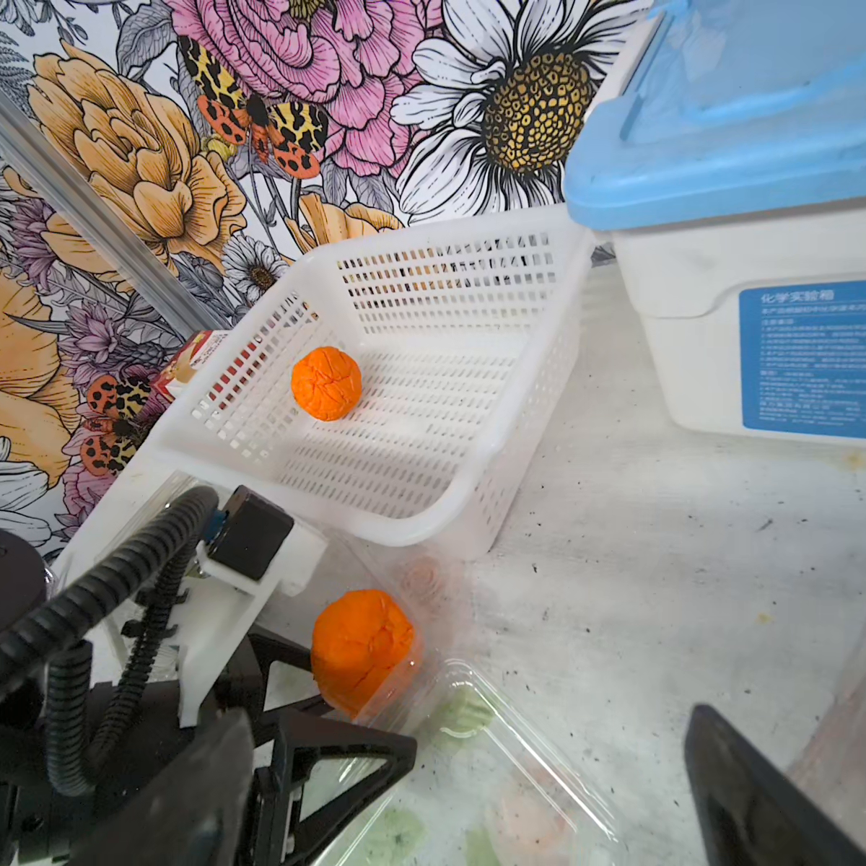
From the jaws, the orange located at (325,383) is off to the left as seen in the photo.
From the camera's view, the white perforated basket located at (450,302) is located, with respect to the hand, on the left.
